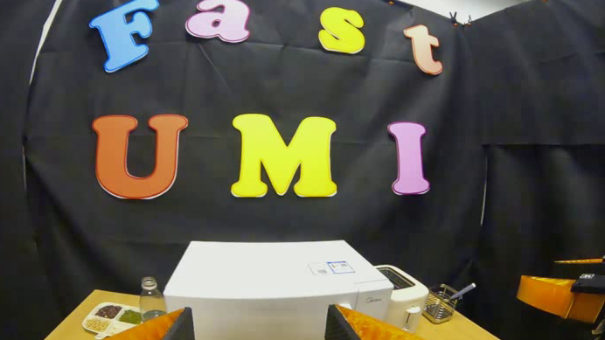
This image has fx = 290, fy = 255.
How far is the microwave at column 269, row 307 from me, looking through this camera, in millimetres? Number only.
377

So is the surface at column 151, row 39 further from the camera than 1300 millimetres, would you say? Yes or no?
No.

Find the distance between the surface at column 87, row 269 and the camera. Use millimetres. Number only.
629

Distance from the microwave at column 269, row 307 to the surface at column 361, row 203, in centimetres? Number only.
60.0

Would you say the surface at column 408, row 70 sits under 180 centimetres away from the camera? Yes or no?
Yes.

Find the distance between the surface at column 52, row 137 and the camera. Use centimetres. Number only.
59.5

